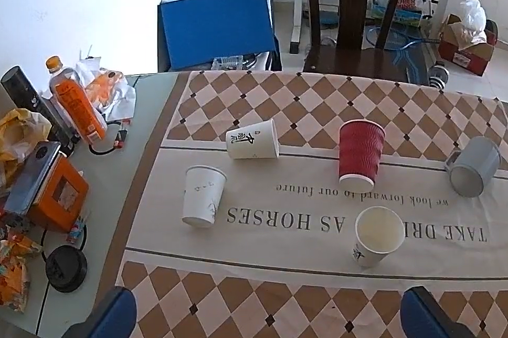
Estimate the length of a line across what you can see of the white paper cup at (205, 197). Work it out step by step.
Real size ≈ 6.1 cm
Endpoints: (184, 193), (220, 200)
Size in pixels = √((220 - 184)² + (200 - 193)²) = 37 px
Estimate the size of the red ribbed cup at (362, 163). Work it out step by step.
Real size ≈ 12.9 cm
Endpoints: (362, 119), (362, 192)
Size in pixels = 192 - 119 = 73 px
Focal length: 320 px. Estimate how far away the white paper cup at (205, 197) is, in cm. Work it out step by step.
Distance from the camera = focal length · real size / size in pixels = 320 · 6.1 / 37 = 52.8 cm
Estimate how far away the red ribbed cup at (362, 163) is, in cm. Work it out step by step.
Distance from the camera = focal length · real size / size in pixels = 320 · 12.9 / 73 = 56.5 cm
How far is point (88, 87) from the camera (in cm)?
69.4
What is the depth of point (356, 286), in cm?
48.2
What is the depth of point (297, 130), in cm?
65.2
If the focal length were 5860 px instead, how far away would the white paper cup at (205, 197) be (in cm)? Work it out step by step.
Distance from the camera = focal length · real size / size in pixels = 5860 · 6.1 / 37 = 966.1 cm
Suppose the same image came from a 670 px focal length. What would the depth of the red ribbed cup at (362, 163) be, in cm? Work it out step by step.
Distance from the camera = focal length · real size / size in pixels = 670 · 12.9 / 73 = 118.4 cm
